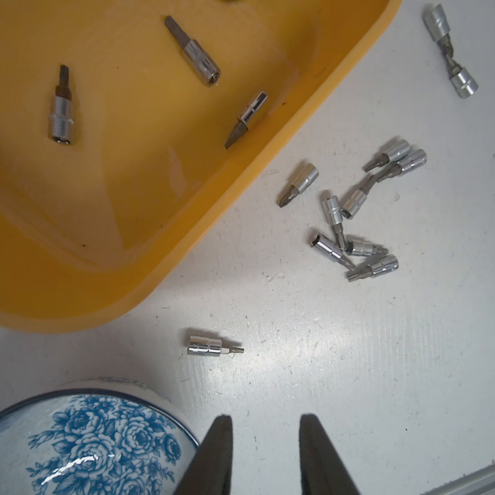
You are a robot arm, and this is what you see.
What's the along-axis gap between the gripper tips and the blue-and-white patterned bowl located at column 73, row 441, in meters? 0.037 meters
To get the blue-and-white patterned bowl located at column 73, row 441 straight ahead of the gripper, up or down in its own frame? down
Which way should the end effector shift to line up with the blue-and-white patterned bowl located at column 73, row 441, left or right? left
